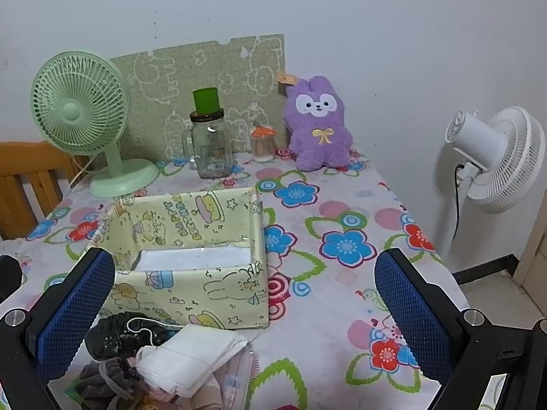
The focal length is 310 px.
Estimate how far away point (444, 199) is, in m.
0.850
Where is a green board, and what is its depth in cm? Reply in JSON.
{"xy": [243, 67], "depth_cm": 71.4}
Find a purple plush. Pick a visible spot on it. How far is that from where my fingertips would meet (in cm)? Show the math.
Where the fingertips would meet: at (247, 247), depth ≈ 12.9 cm
Purple plush: at (322, 140), depth ≈ 62.6 cm
Ahead = object depth - fingertip depth = 62.6 - 12.9 = 49.7 cm
Right of the fingertips ≈ 15.7 cm
Down from the fingertips ≈ -8.0 cm
Distance = sqrt(ahead^2 + right^2 + down^2) = sqrt(49.7^2 + 15.7^2 + (-8.0)^2) = 52.7 cm
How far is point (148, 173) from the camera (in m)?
0.698
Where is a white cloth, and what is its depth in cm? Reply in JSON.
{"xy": [178, 367], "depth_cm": 21.2}
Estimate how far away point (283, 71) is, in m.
0.718
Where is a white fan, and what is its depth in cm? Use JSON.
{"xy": [504, 149], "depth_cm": 56.1}
